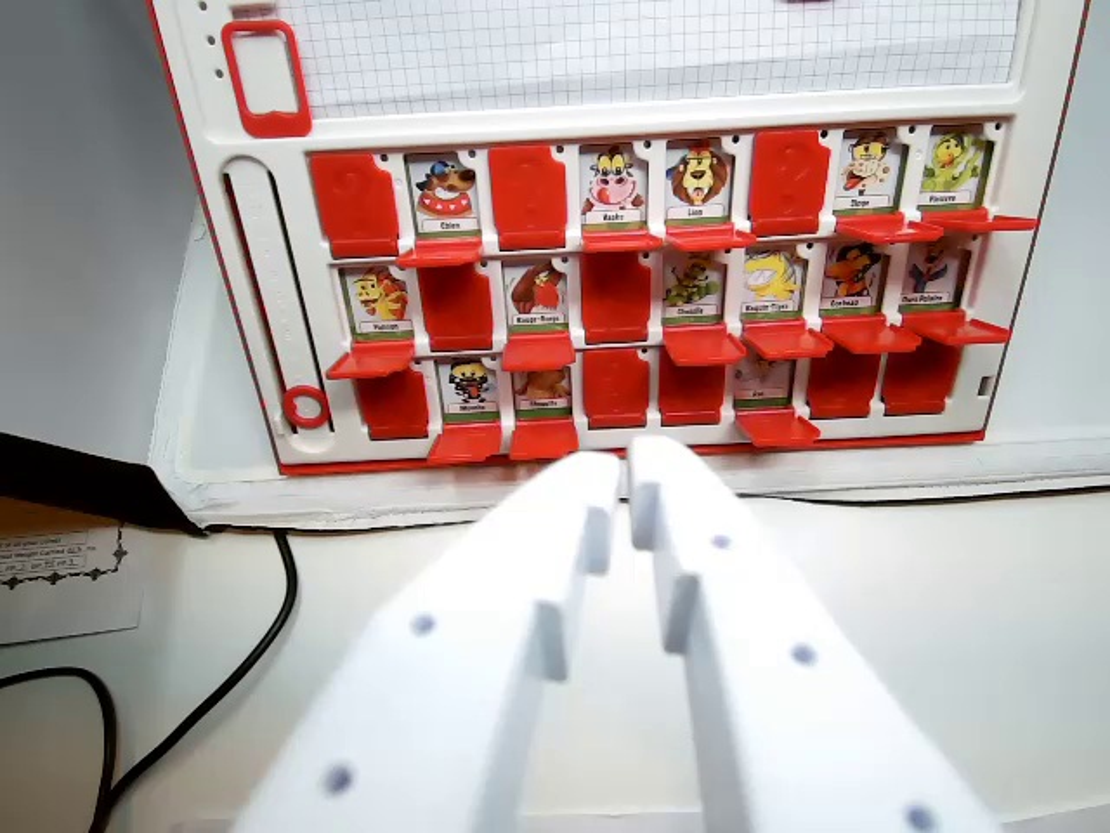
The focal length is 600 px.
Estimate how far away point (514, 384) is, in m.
0.26
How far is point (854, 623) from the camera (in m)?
0.25
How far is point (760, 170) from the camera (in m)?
0.22
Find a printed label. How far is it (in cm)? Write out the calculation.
Position in the image: (375, 295)
Opposite edges: (371, 267), (381, 339)
Apparent span = √((381 - 371)² + (339 - 267)²) = 73 px
Actual span ≈ 3.0 cm
Depth = focal length · actual span / apparent span = 600 · 3.0 / 73 = 24.7 cm
